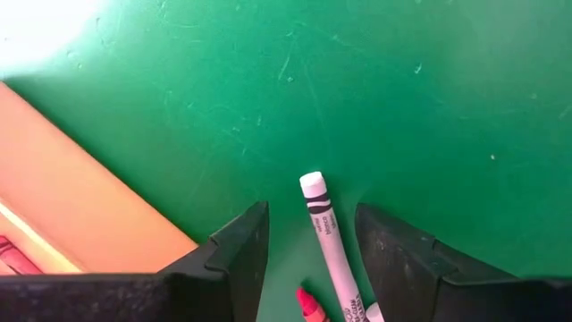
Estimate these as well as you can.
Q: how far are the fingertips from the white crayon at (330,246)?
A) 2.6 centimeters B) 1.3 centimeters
B

